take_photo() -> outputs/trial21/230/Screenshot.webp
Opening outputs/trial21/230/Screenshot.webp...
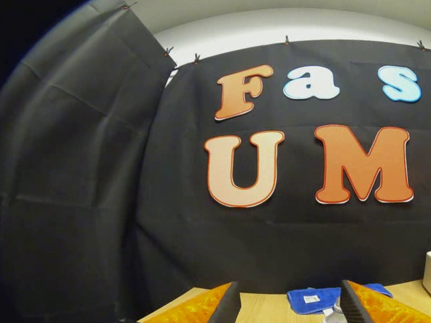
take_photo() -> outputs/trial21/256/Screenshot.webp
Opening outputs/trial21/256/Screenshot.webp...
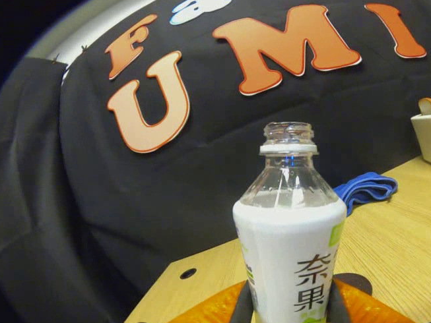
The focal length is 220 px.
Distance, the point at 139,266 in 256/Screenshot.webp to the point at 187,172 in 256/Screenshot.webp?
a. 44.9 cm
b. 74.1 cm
a. 44.9 cm
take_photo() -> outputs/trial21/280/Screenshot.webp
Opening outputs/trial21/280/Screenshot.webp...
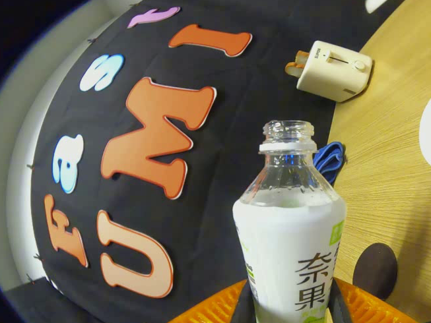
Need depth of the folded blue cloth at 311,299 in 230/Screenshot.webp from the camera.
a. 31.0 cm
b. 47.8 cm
b. 47.8 cm
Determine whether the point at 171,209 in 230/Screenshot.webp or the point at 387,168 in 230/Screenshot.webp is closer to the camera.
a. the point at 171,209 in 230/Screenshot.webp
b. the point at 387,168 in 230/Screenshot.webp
b. the point at 387,168 in 230/Screenshot.webp
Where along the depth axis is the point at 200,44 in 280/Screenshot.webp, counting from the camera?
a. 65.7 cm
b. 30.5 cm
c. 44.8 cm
a. 65.7 cm
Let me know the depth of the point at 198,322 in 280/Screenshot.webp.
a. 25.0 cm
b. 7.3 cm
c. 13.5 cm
b. 7.3 cm
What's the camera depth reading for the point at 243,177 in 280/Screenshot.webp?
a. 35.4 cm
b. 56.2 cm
b. 56.2 cm
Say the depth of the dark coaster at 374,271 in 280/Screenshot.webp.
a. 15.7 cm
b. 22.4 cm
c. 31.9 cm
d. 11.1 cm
a. 15.7 cm
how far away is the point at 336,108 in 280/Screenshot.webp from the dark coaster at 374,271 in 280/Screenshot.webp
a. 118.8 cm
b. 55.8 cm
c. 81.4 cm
b. 55.8 cm
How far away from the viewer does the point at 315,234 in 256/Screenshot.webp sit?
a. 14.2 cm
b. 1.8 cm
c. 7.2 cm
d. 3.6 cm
c. 7.2 cm
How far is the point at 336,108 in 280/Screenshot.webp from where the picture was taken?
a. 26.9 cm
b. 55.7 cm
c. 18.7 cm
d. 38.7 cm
b. 55.7 cm
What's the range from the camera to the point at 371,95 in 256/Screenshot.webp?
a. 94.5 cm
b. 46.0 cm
b. 46.0 cm
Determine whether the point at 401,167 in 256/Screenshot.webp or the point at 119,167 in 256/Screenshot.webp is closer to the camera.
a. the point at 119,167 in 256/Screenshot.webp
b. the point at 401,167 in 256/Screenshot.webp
b. the point at 401,167 in 256/Screenshot.webp
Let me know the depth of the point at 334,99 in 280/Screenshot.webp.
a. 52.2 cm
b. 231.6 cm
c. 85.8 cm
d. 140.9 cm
a. 52.2 cm
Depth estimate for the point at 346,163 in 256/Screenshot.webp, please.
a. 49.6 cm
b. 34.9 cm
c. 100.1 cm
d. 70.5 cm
a. 49.6 cm
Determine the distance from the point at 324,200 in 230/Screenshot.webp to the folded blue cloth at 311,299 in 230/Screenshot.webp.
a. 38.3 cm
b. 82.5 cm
a. 38.3 cm
